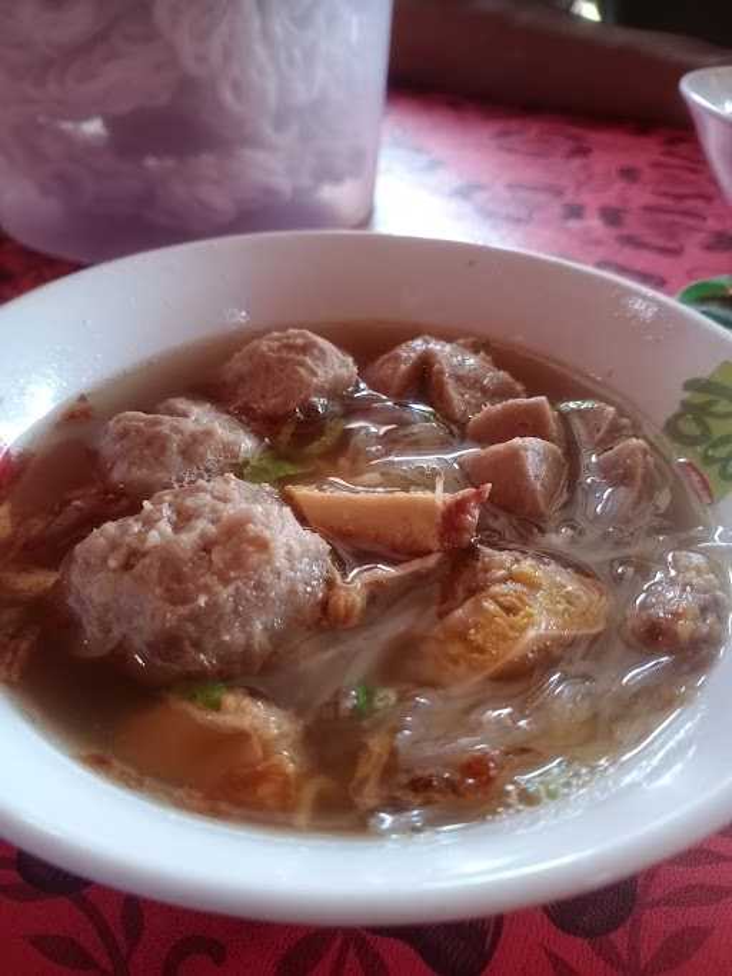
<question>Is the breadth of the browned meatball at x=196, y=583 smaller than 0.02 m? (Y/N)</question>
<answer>N</answer>
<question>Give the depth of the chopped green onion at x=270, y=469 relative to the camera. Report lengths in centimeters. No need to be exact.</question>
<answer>Roughly 32 cm.</answer>
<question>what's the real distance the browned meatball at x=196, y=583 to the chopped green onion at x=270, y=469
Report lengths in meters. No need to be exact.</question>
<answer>roughly 0.06 m</answer>
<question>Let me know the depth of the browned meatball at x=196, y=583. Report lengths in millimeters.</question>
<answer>It's roughly 266 mm from the lens.</answer>
